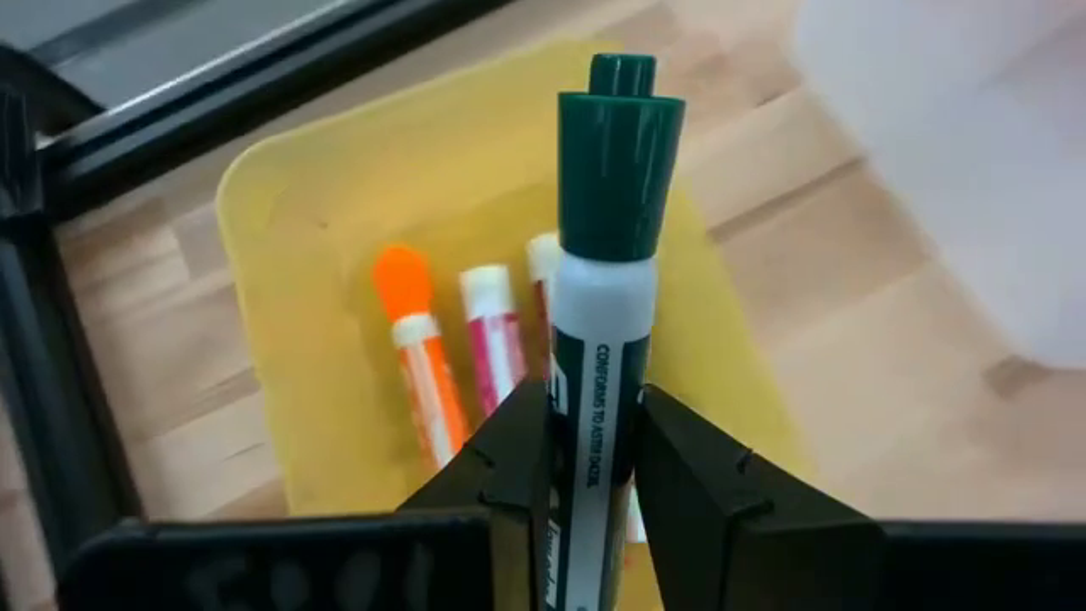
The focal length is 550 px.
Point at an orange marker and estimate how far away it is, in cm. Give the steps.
Location: (401, 277)
Edge pixels: (401, 361), (442, 350)
Size in the image = √((442 − 401)² + (361 − 350)²) = 42 px
Actual size ≈ 1.4 cm
Distance from the camera = focal length × actual size ÷ size in the image = 550 × 1.4 ÷ 42 = 18.3 cm
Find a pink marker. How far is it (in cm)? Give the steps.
Location: (484, 280)
Edge pixels: (470, 343), (518, 335)
Size in the image = √((518 − 470)² + (343 − 335)²) = 49 px
Actual size ≈ 1.7 cm
Distance from the camera = focal length × actual size ÷ size in the image = 550 × 1.7 ÷ 49 = 19.1 cm
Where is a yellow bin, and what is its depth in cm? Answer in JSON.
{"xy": [419, 170], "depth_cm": 20.3}
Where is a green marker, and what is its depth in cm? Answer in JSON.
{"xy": [620, 126], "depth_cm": 6.9}
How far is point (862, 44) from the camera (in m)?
0.225
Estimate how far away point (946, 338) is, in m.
0.198
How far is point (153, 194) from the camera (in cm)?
22.9
